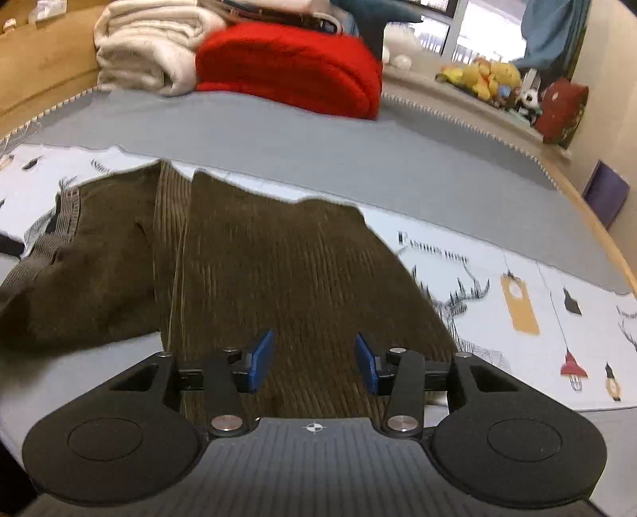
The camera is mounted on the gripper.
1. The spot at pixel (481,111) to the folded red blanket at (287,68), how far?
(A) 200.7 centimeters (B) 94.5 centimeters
B
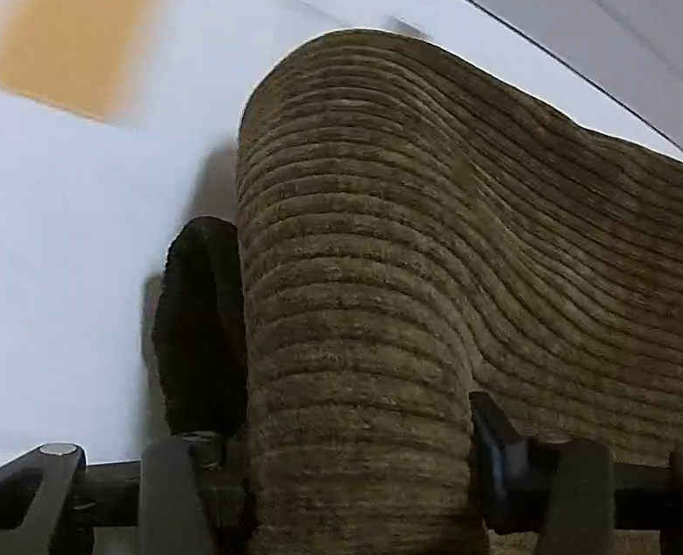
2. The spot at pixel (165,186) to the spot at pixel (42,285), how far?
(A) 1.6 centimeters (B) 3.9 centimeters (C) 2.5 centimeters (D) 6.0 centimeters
D
